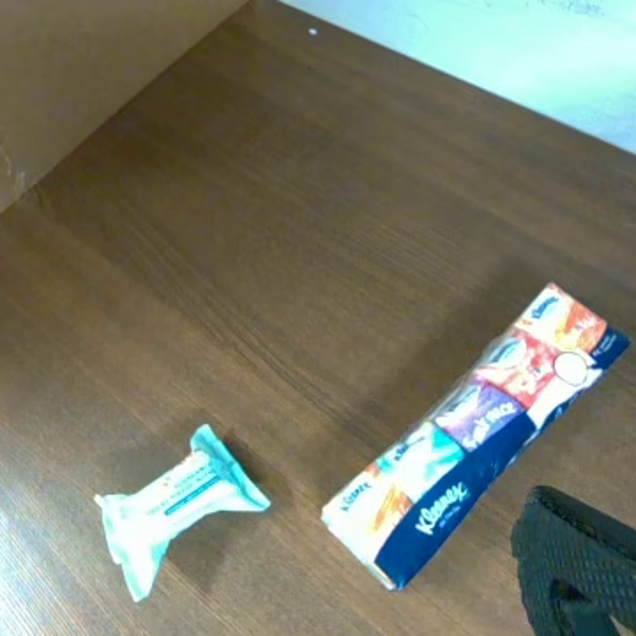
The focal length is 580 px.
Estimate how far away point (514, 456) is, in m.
0.423
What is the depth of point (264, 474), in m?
0.483
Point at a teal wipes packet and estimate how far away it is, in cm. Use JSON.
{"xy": [204, 486], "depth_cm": 43.7}
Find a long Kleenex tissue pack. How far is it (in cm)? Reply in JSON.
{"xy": [396, 511], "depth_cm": 40.2}
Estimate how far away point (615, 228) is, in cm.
54.7
